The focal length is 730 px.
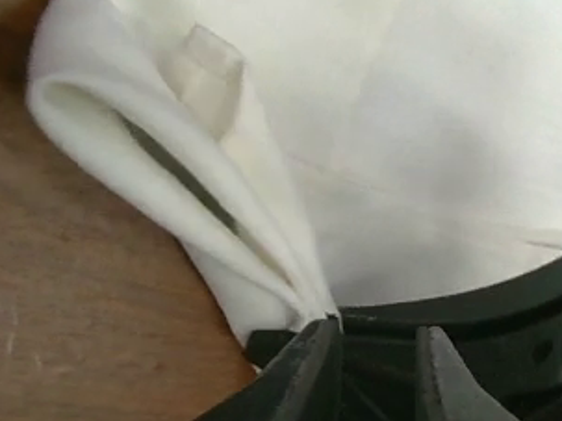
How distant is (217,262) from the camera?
23.8 centimetres

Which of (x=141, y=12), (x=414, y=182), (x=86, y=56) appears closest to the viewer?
(x=86, y=56)

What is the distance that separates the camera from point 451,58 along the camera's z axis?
11.71 inches

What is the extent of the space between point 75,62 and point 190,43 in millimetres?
50

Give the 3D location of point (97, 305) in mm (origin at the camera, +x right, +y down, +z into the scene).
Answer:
(-56, 30, 240)

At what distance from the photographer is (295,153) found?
0.863 ft

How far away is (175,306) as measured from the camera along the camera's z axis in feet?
0.84

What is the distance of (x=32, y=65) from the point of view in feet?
0.62

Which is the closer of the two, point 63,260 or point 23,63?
point 23,63

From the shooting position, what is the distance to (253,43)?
242mm

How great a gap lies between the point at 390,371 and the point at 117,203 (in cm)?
10.0

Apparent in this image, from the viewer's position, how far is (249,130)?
23.5 cm

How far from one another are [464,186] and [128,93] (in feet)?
0.59

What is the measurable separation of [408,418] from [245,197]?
0.09m

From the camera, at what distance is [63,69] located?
184 millimetres

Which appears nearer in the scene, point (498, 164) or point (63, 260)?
point (63, 260)

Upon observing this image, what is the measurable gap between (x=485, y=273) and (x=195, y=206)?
18.1cm

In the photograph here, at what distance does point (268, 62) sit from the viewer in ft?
0.81

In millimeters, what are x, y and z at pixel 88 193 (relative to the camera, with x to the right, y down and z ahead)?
(-56, -5, 229)

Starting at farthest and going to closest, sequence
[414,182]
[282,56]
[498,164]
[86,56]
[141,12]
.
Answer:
[498,164] > [414,182] > [282,56] > [141,12] > [86,56]

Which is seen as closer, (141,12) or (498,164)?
(141,12)

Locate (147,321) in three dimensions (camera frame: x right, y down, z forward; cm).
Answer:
(-4.3, 3.7, 25.1)

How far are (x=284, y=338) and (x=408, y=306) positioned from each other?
4.5 cm
